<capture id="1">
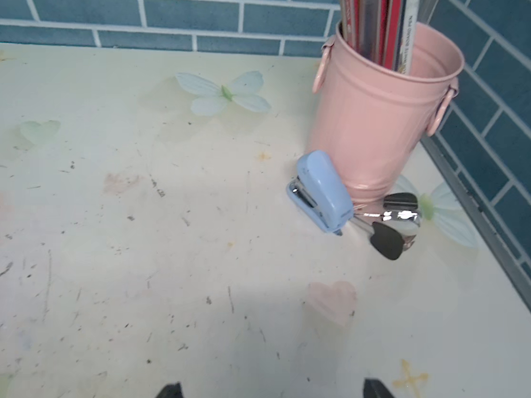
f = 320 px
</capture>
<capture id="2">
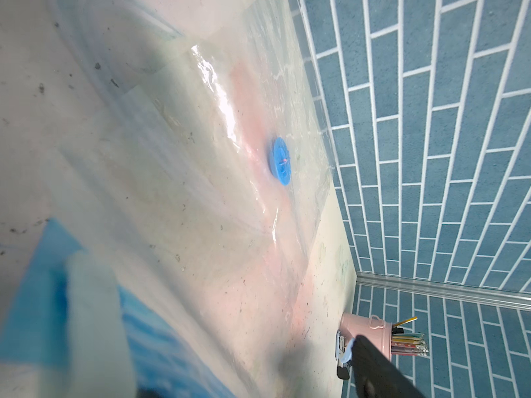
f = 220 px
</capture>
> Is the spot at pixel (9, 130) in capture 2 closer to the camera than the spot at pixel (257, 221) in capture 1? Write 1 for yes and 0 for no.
1
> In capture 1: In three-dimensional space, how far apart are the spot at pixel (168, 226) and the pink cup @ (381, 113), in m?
About 0.181 meters
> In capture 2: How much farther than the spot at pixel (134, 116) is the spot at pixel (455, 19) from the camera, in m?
About 0.149 meters
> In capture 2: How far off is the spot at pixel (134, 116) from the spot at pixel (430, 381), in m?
About 0.857 meters
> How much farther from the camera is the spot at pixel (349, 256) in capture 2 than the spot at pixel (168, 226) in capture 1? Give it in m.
0.393 meters
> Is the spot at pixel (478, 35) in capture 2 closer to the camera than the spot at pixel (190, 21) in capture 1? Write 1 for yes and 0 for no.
1
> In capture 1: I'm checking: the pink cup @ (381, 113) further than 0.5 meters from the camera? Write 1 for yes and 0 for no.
0
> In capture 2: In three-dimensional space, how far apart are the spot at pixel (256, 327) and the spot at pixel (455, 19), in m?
About 0.411 meters
